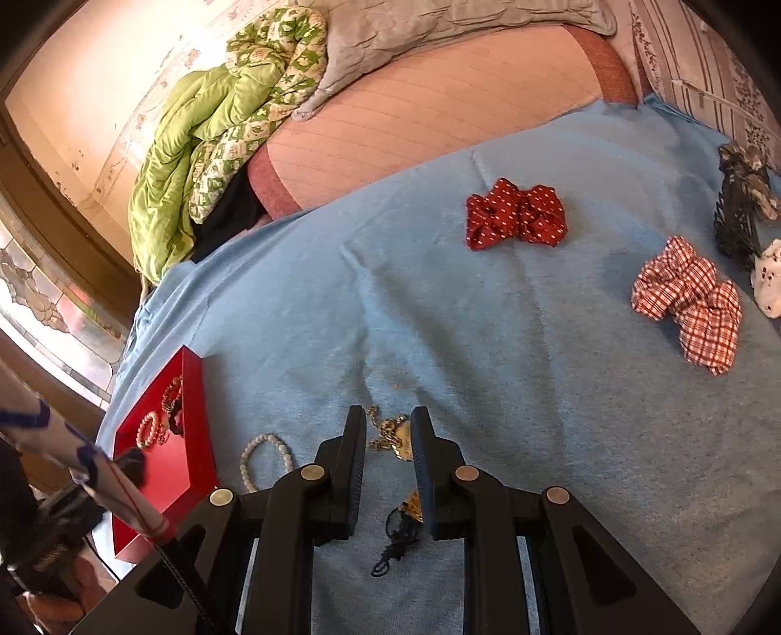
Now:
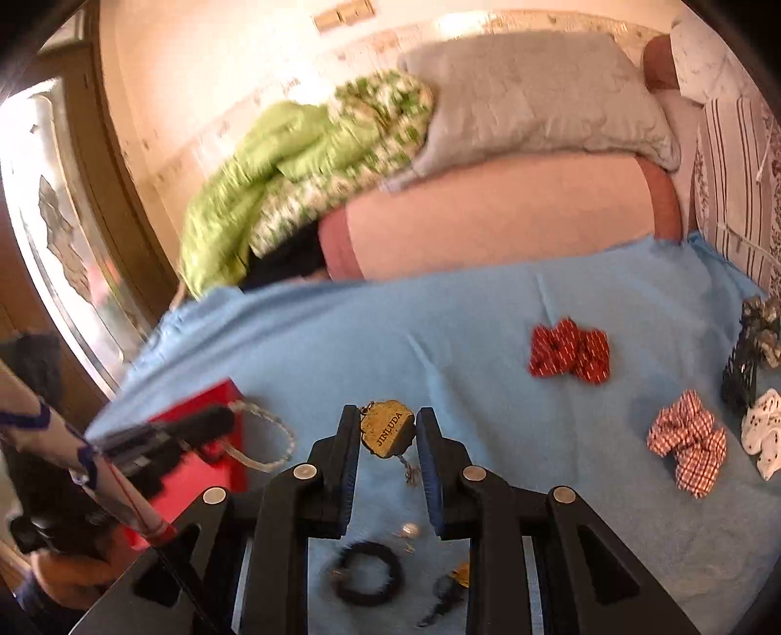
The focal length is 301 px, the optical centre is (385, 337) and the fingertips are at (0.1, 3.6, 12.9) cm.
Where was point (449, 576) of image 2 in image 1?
[399, 509]
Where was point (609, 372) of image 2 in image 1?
[566, 229]
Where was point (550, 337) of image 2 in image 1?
[484, 202]
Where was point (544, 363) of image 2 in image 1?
[481, 231]
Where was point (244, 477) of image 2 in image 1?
[207, 439]
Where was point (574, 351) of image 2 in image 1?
[514, 212]
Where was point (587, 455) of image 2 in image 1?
[556, 331]
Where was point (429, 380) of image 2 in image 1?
[363, 286]
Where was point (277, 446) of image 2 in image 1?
[232, 399]
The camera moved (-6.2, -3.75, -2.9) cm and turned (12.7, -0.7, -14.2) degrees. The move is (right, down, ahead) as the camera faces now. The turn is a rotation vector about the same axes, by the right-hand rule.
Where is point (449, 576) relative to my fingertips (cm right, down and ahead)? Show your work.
In image 1: (399, 509)
Lens distortion: too large to triangulate
Depth ≈ 15.9 cm
Right of the camera ≈ 4.5 cm
Down from the camera ≈ 16.9 cm
From the fingertips = (right, down, depth) − fingertips = (4.5, 16.9, 15.9) − (0.1, 3.6, 12.9) = (4.4, 13.3, 3.0) cm
If I closed now, would that point be between the fingertips? no
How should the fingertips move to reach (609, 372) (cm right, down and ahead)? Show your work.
In image 1: (566, 229)
Lens distortion: too large to triangulate
Depth ≈ 23.1 cm
Right of the camera ≈ 21.8 cm
Down from the camera ≈ 3.4 cm
From the fingertips = (right, down, depth) − fingertips = (21.8, 3.4, 23.1) − (0.1, 3.6, 12.9) = (21.7, -0.2, 10.2) cm
If I closed now, would that point be between the fingertips? no
